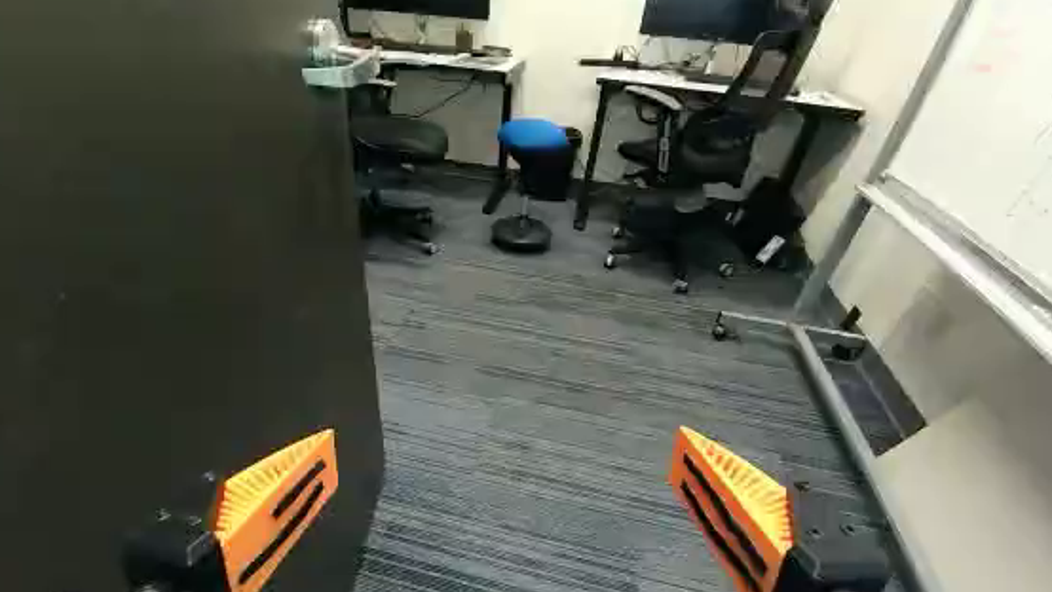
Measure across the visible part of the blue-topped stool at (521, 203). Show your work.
Actual span ≈ 61.2 cm
Edges: (510, 249), (544, 120)
Span in pixels = sqrt((544 - 510)^2 + (249 - 120)^2) = 133 px
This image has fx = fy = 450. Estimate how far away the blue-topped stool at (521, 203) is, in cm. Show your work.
Depth = focal length * actual span / span in pixels = 450 * 61.2 / 133 = 207.1 cm
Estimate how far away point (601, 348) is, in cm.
177.8
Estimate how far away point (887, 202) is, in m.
1.313
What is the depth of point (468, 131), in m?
3.043
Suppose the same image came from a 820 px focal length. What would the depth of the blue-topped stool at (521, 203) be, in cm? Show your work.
Depth = focal length * actual span / span in pixels = 820 * 61.2 / 133 = 377.3 cm
